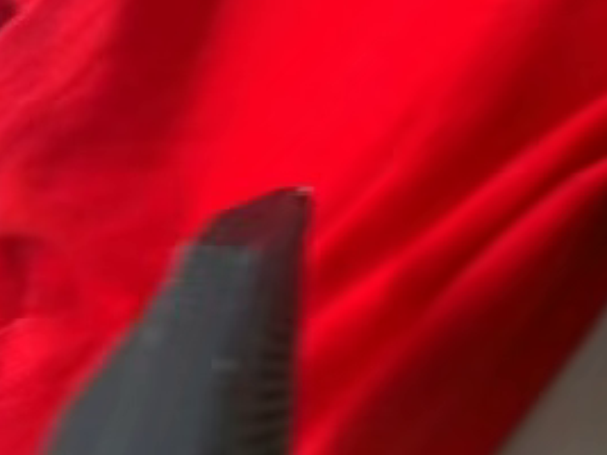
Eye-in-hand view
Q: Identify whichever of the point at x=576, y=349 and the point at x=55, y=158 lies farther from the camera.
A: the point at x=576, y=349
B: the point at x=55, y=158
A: B
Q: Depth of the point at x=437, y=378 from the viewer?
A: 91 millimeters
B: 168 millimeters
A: A
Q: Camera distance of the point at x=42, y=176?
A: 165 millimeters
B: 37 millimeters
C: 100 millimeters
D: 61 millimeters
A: A
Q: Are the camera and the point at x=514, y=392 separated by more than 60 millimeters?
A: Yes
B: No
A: A
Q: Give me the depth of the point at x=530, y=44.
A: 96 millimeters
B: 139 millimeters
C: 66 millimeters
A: A
